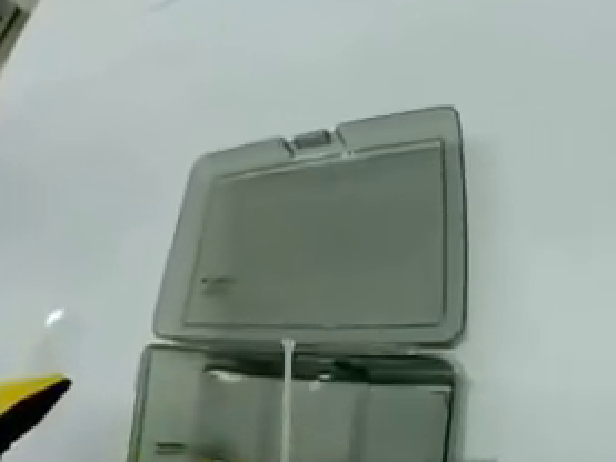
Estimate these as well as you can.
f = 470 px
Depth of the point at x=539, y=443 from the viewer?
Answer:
Estimated at 17.2 cm.
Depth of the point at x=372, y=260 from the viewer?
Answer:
Estimated at 21.5 cm.
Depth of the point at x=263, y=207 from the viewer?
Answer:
Estimated at 25.8 cm.
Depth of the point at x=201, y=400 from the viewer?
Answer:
Estimated at 25.8 cm.
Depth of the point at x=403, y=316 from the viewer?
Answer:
Estimated at 19.4 cm.
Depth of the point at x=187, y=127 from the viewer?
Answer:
Estimated at 35.6 cm.
